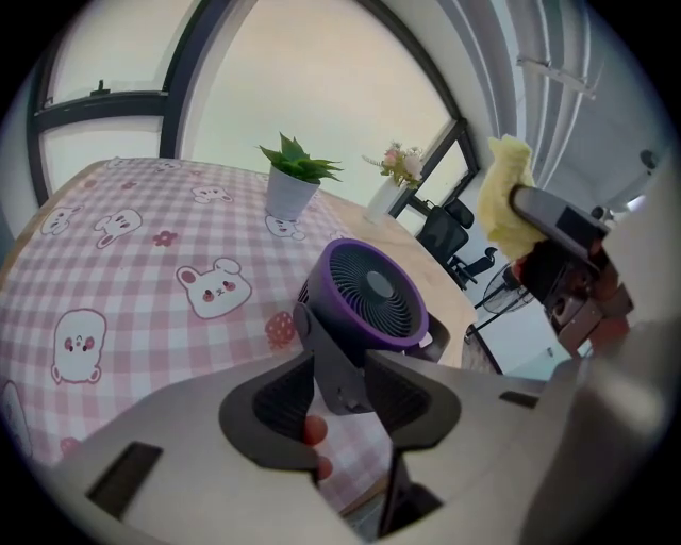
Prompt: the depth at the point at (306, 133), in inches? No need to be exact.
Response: about 27 in

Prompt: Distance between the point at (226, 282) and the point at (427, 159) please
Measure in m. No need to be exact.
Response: about 1.66 m

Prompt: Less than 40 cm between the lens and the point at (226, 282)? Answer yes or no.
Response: yes

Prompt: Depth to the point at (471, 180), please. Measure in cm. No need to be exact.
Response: about 157 cm

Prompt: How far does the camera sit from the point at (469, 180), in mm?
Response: about 1567 mm

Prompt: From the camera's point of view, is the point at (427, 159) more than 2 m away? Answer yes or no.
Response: no

